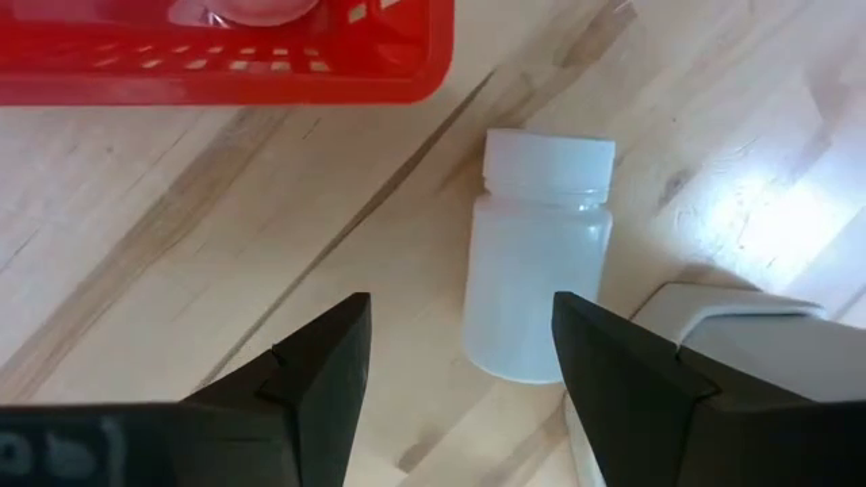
To face the pill bottle head-on, the arm should shift in its camera frame up.
Measured sideways from the fingers, the position of the pill bottle is 2 cm right.
